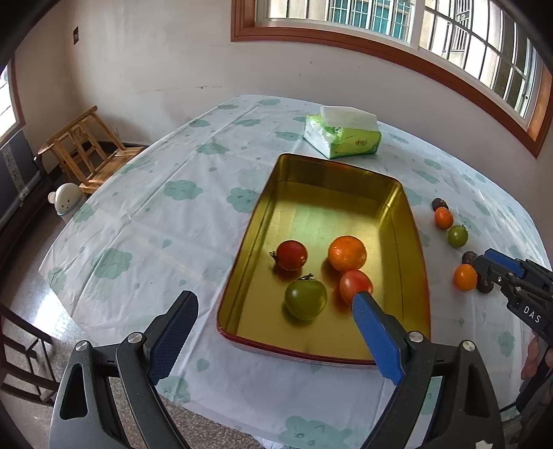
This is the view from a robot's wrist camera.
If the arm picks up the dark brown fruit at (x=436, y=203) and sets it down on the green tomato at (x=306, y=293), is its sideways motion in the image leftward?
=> Yes
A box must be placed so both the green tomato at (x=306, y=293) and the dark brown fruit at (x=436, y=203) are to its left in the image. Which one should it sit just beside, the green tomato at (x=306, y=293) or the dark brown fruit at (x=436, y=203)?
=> The dark brown fruit
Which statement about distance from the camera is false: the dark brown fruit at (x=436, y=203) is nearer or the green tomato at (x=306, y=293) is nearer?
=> The dark brown fruit is nearer
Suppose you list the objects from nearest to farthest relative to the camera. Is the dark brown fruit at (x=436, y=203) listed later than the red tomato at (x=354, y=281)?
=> Yes
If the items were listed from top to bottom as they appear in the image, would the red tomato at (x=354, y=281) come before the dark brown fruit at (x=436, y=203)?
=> No
